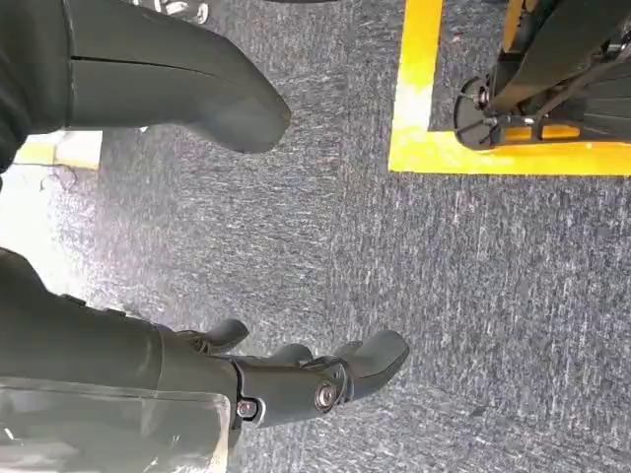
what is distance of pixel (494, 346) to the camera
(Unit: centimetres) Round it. Pixel (494, 346) sits about 59 centimeters away.
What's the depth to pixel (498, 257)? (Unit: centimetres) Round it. Depth: 59 centimeters.
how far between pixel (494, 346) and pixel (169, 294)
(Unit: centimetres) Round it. Around 80 centimeters.
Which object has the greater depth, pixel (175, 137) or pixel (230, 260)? It's pixel (175, 137).
